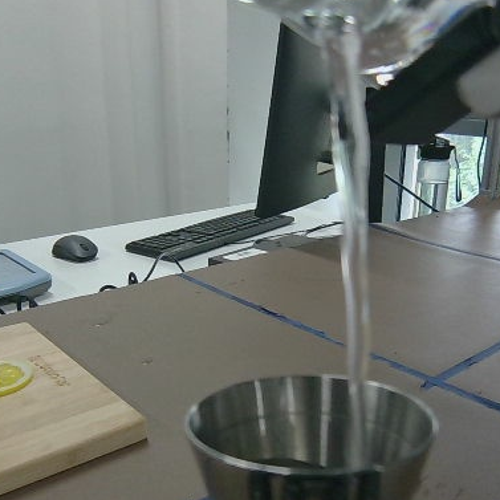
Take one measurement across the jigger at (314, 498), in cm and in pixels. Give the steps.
Actual size ≈ 3.5 cm
Opposite edges: (211, 498), (410, 498)
Size in pixels = 410 − 211 = 199 px
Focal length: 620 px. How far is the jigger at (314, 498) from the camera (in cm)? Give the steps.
Depth = focal length × actual size / size in pixels = 620 × 3.5 / 199 = 10.9 cm
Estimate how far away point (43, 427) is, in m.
0.43
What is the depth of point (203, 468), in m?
0.11
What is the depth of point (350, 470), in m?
0.10
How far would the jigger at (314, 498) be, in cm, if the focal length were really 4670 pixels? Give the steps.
Depth = focal length × actual size / size in pixels = 4670 × 3.5 / 199 = 82.1 cm
